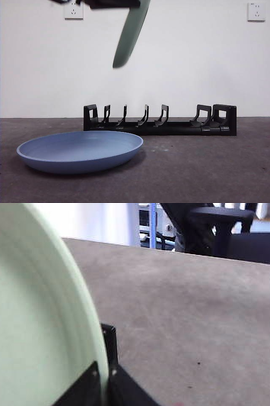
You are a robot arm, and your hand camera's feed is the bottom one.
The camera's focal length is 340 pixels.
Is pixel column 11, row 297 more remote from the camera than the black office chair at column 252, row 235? No
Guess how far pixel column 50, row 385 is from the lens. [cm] 15.4 cm
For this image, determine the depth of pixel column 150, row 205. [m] 1.229 m
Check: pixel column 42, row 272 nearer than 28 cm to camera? Yes
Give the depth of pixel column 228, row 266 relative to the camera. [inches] 31.6 in
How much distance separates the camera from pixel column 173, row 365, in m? 0.530 m
